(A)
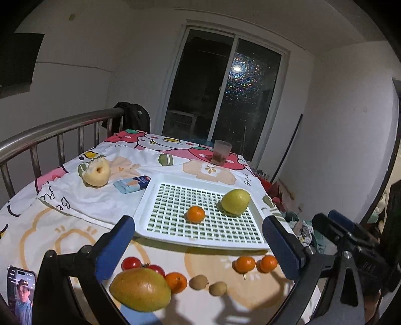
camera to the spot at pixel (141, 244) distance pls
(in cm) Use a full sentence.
The distance between the lens and the spot at pixel (141, 244) is 26.0 centimetres.
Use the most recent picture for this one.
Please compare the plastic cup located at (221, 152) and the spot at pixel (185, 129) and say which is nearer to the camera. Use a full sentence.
Out of the plastic cup located at (221, 152) and the spot at pixel (185, 129), closest to the camera is the plastic cup located at (221, 152).
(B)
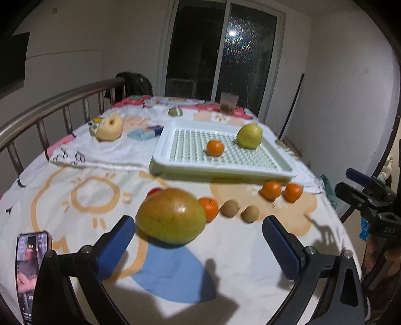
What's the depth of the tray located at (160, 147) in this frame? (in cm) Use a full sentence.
From the lens, the tray located at (160, 147) is about 30.0 centimetres away.
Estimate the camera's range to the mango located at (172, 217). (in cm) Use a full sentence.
Relative to the camera, the mango located at (172, 217) sits at a depth of 15.2 centimetres.
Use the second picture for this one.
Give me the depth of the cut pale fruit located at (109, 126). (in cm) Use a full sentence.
The depth at the cut pale fruit located at (109, 126) is 34.0 centimetres.
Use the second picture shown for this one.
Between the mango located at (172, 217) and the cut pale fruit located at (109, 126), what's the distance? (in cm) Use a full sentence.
A string stretched from the mango located at (172, 217) to the cut pale fruit located at (109, 126) would measure 32.0 centimetres.
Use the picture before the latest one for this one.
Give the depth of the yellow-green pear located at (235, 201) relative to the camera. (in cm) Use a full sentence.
In camera coordinates, the yellow-green pear located at (235, 201) has a depth of 37.7 centimetres.
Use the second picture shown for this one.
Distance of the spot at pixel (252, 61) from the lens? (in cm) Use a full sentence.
The spot at pixel (252, 61) has a depth from the camera of 163.5 centimetres.
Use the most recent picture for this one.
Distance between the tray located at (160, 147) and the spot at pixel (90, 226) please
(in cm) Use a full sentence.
From the tray located at (160, 147) to the spot at pixel (90, 226) it is 19.7 centimetres.
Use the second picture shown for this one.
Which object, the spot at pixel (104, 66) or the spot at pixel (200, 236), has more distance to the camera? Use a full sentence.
Ranking the spot at pixel (104, 66) and the spot at pixel (200, 236) by depth, the farther comes out as the spot at pixel (104, 66).
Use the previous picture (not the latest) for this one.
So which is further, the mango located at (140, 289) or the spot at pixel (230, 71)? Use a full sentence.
Comparing the mango located at (140, 289) with the spot at pixel (230, 71), the object at greater depth is the spot at pixel (230, 71).
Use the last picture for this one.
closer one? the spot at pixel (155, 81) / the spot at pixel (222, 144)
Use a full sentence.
Weighing the spot at pixel (155, 81) against the spot at pixel (222, 144) for camera distance, the nearer is the spot at pixel (222, 144).
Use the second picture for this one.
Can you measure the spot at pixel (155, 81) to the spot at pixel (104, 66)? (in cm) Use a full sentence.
A string stretched from the spot at pixel (155, 81) to the spot at pixel (104, 66) would measure 92.4 centimetres.
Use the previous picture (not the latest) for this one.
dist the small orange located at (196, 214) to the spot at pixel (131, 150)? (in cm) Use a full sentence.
The small orange located at (196, 214) and the spot at pixel (131, 150) sit about 43.1 centimetres from each other.
